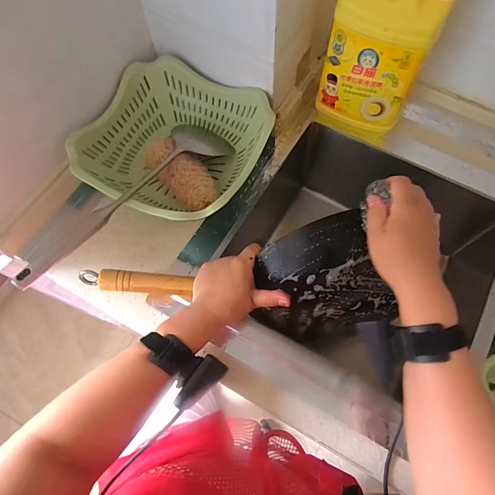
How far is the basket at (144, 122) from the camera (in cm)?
51.0
